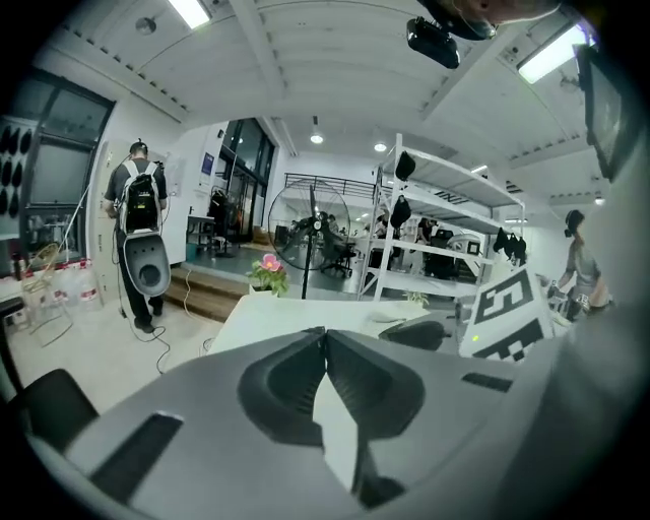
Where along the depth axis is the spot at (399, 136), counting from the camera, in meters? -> 1.08
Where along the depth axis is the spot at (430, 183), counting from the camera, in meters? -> 1.64
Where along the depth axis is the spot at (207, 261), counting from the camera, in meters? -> 2.25
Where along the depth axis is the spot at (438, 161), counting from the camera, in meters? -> 1.08
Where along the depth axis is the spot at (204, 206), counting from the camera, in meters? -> 2.71
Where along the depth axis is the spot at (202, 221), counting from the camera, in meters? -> 2.45
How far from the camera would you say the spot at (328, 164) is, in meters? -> 6.69
